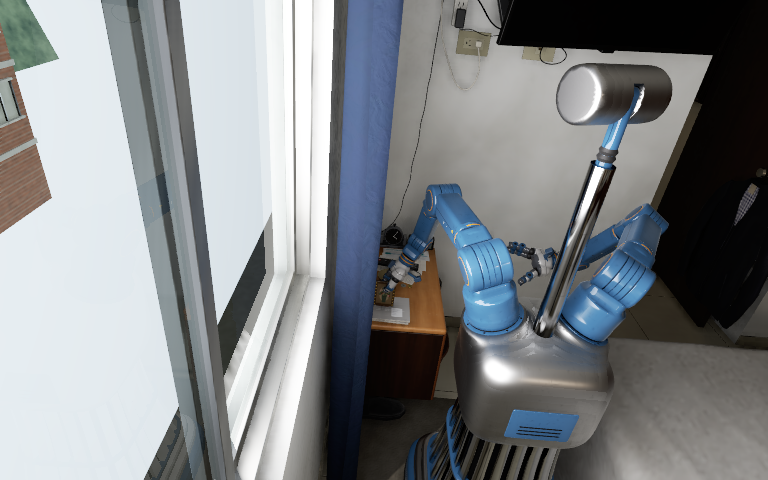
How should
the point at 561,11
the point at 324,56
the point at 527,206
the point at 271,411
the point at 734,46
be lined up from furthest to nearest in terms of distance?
the point at 734,46 > the point at 527,206 > the point at 561,11 > the point at 324,56 > the point at 271,411

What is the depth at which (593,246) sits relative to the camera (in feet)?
5.25

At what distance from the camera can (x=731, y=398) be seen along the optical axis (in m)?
1.61

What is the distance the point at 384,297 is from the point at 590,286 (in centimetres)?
79.8

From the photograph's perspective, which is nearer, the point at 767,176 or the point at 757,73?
the point at 767,176

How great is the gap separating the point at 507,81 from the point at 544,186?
0.53m

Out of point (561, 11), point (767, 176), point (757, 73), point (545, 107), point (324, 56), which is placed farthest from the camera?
point (757, 73)

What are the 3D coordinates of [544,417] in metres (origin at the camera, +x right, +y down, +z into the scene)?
(0.389, 0.430, 1.150)

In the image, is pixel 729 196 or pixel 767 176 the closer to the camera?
pixel 767 176

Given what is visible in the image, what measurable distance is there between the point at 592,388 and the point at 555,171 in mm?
1278

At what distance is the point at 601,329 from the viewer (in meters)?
1.19

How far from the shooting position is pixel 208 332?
0.50 meters

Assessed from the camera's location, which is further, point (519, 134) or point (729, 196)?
point (729, 196)

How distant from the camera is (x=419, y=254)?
1711mm

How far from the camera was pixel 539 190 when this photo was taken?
7.285ft

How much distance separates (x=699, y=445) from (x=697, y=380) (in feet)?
1.00

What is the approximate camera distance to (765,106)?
2.49 meters

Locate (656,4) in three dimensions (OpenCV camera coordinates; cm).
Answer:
(87.7, -75.8, 152.8)

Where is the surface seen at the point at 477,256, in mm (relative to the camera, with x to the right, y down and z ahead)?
(223, 39, 1131)

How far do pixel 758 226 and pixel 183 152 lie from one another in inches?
112.43

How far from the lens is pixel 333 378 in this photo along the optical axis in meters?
1.48

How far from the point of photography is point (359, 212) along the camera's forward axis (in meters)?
1.18

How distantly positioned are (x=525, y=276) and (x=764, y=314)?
6.258 feet
